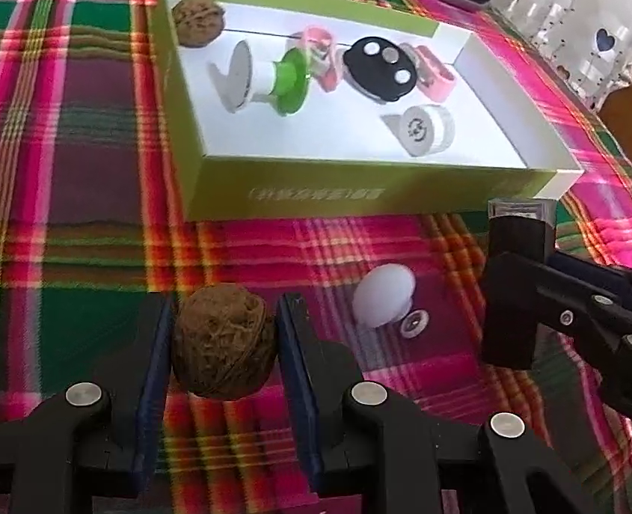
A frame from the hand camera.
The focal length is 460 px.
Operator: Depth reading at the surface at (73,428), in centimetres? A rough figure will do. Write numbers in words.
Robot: Seven centimetres.
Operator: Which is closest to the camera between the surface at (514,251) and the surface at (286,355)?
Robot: The surface at (286,355).
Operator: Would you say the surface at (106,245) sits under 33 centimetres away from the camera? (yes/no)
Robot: Yes.
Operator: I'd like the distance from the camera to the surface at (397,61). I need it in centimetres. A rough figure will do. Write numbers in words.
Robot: Twenty-six centimetres.
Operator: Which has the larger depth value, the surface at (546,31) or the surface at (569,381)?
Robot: The surface at (546,31).
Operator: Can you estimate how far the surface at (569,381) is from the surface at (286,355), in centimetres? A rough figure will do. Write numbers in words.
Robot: Seventeen centimetres.
